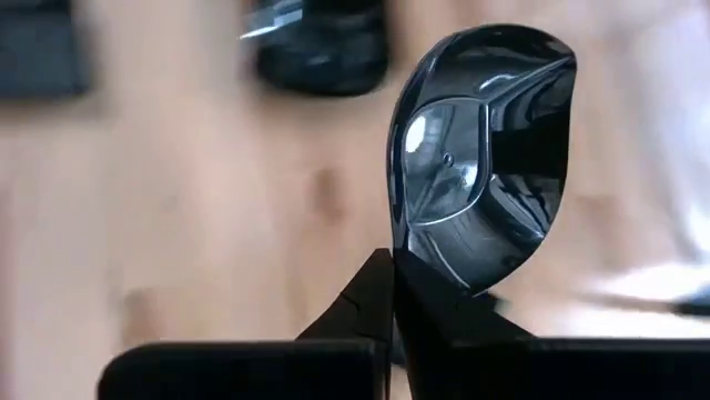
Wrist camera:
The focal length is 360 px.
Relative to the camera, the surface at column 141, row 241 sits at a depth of 183 mm.
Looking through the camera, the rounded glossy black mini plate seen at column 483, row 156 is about 142 mm away.
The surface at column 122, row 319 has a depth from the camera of 174 mm.
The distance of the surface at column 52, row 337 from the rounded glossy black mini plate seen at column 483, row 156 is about 209 mm.
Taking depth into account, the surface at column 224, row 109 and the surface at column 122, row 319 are 122 mm apart.
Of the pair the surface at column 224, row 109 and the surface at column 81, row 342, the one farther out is the surface at column 224, row 109.
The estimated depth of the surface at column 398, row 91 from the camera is 245 mm.
